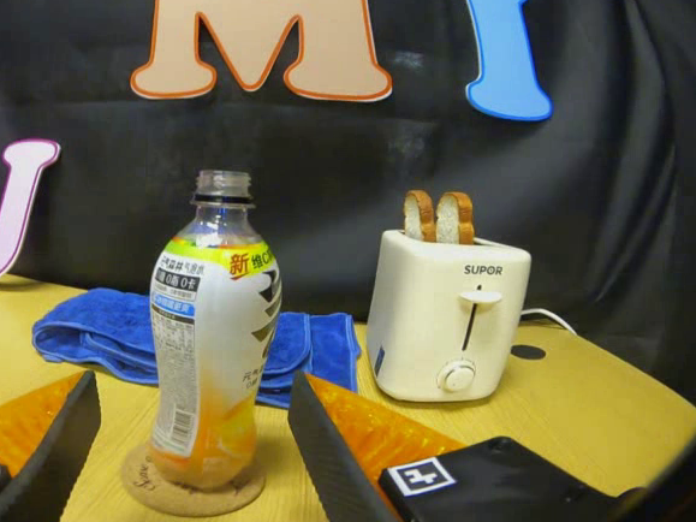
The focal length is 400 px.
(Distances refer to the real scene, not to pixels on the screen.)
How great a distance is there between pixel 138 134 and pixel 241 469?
20.23 inches

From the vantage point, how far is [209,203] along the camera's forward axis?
5.86 inches

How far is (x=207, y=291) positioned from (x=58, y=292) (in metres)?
0.520

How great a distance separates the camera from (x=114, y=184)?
48.4 cm

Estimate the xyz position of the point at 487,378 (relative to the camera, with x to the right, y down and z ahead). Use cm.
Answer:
(14.0, 12.3, 33.4)

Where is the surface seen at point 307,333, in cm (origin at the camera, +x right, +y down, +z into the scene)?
(-4.2, 9.2, 42.5)

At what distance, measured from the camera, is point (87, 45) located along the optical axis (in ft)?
1.327

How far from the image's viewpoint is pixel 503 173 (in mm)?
538

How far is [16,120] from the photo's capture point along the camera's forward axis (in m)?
0.417

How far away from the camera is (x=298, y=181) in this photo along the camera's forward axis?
518 mm

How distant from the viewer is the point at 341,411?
0.412 ft

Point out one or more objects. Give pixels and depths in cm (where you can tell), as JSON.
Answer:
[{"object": "folded blue towel", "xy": [120, 332], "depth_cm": 33.4}, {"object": "open water bottle", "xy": [212, 339]}, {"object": "round cork coaster", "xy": [190, 492], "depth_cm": 19.0}, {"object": "white toaster", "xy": [448, 314], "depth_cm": 31.8}]

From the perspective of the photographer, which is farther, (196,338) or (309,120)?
(309,120)

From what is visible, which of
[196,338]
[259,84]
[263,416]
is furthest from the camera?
[259,84]

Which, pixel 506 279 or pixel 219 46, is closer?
pixel 506 279

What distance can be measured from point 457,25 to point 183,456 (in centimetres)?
65.4

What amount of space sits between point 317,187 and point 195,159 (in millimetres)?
182

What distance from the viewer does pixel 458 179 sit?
1.764 ft
